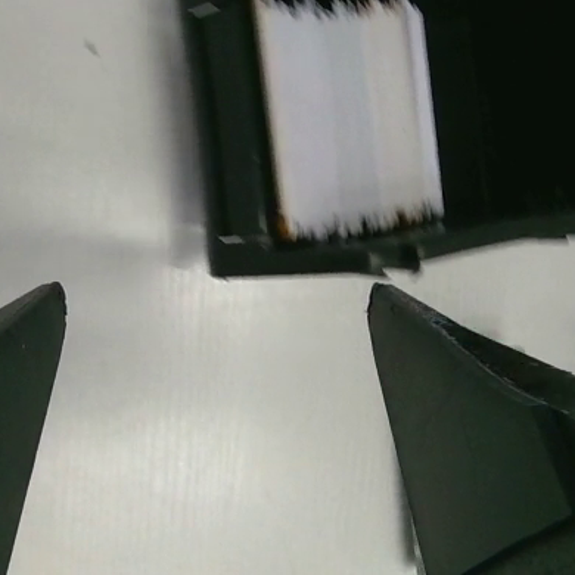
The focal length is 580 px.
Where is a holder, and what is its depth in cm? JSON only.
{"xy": [528, 87], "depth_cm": 25.4}
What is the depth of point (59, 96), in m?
0.236
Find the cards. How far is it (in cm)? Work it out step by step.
Location: (348, 117)
Edge pixels: (337, 1), (364, 228)
Span in the image = sqrt((364 - 337)**2 + (228 - 1)**2) = 229 px
Real span ~ 8.3 cm
Distance = focal length * real span / span in the image = 580 * 8.3 / 229 = 21.0 cm
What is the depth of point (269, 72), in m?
0.200
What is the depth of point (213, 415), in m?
0.262
